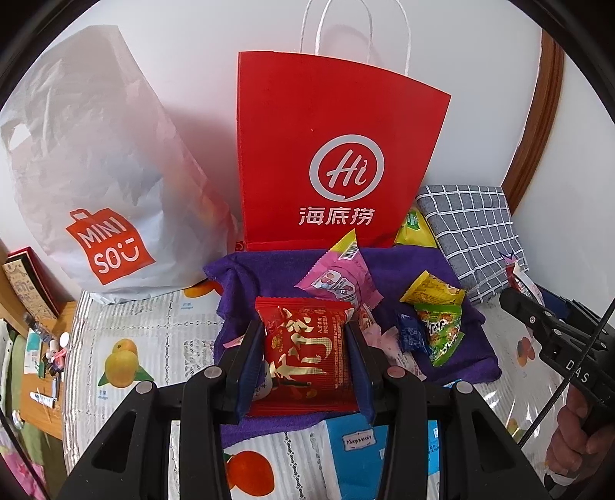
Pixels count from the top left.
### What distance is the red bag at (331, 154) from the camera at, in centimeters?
21.5 cm

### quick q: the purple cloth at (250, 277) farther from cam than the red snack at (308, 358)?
Yes

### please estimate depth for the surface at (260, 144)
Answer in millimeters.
194 mm

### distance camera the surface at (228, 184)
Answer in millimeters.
341 mm

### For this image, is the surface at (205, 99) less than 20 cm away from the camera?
No

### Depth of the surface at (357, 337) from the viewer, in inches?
3.8 in

